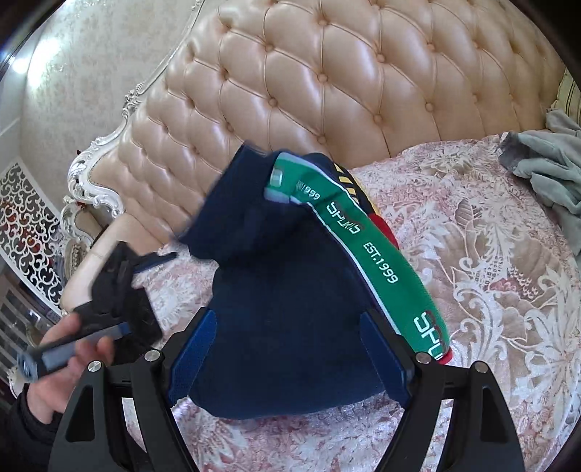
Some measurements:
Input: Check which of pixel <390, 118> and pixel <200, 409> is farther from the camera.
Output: pixel <390, 118>
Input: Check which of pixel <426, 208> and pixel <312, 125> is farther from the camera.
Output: pixel <312, 125>
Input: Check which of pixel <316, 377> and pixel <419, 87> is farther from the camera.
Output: pixel <419, 87>
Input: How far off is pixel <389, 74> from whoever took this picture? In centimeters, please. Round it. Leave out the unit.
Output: 32
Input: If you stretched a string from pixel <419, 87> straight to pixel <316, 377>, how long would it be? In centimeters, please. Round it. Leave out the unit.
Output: 53
